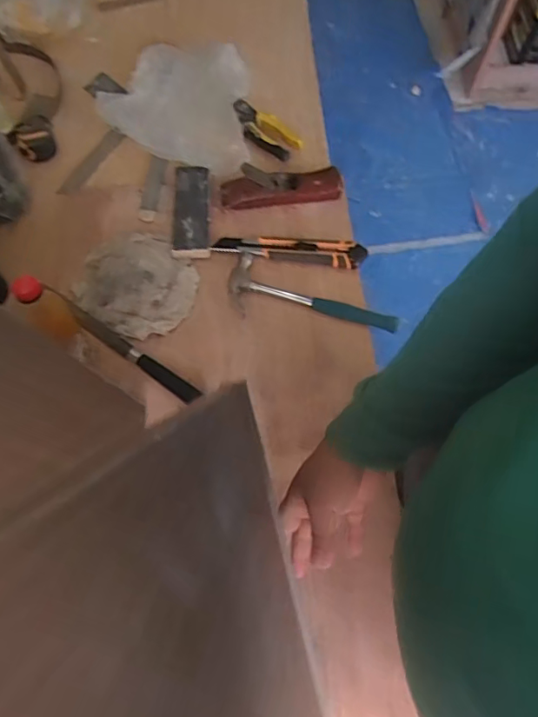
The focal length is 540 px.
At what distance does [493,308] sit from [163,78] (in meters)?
0.821

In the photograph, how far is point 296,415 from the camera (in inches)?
29.11

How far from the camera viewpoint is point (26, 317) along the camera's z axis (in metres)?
0.643

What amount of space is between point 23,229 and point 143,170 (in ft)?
0.710

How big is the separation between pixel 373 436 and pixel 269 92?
2.500 ft

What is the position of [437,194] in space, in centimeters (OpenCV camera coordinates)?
(50.7, -49.4, 162.8)

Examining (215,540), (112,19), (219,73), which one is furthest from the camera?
(112,19)

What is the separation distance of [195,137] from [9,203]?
310 millimetres

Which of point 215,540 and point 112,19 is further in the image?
point 112,19

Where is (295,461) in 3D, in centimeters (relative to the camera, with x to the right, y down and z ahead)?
(3.5, 13.2, 70.5)

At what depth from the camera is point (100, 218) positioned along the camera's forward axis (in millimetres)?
869

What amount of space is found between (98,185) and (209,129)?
0.212 m

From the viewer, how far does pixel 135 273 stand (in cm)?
80.5

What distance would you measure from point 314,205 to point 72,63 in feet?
1.929

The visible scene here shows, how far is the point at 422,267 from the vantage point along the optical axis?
5.000 feet

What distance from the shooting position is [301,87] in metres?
1.048

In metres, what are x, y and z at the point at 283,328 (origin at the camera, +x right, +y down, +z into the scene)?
(0.021, -0.045, 0.790)

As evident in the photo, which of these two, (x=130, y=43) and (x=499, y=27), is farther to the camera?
(x=499, y=27)

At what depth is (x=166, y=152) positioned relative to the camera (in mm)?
867

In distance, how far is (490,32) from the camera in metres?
1.496

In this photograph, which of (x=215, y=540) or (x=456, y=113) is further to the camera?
(x=456, y=113)

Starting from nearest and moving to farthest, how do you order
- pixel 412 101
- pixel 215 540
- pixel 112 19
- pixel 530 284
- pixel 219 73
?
pixel 215 540 < pixel 530 284 < pixel 219 73 < pixel 112 19 < pixel 412 101

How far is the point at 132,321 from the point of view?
0.776 metres
